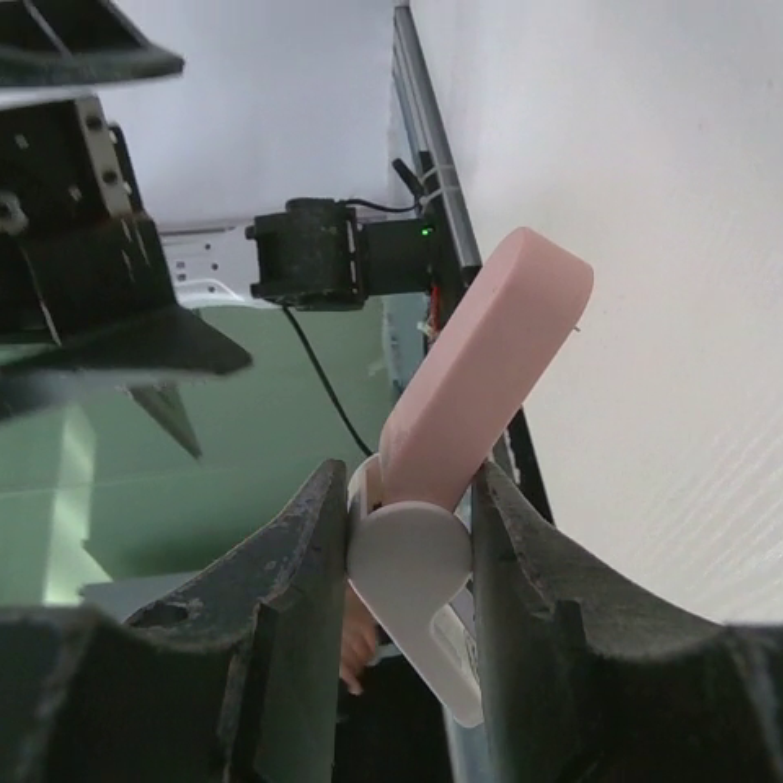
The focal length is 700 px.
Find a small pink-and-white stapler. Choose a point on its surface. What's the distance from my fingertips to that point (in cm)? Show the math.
Where the fingertips would meet: at (411, 472), depth ≈ 14.9 cm
Small pink-and-white stapler: at (513, 322), depth ≈ 12.6 cm
Ahead = object depth − fingertip depth = 12.6 − 14.9 = -2.3 cm
Right of the fingertips ≈ 1.8 cm
Down from the fingertips ≈ -3.0 cm
Total distance = √(ahead² + right² + down²) = √((-2.3)² + 1.8² + (-3.0)²) = 4.2 cm
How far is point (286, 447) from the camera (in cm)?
195.2
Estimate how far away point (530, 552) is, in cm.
9.3
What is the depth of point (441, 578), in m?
0.14
